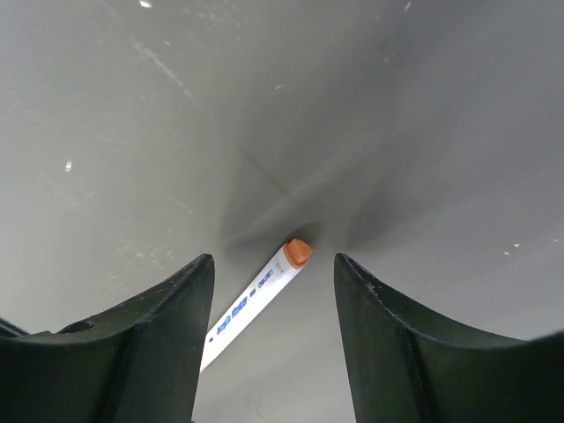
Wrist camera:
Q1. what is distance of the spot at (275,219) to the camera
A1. Roughly 0.148 meters.

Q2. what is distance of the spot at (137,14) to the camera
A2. Roughly 0.108 meters.

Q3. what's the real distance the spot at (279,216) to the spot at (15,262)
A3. Roughly 0.137 meters.

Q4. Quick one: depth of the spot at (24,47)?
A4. Roughly 0.115 meters.

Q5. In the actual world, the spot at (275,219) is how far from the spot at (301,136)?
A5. Roughly 0.039 meters.

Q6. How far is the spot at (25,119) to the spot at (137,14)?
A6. Roughly 0.062 meters.

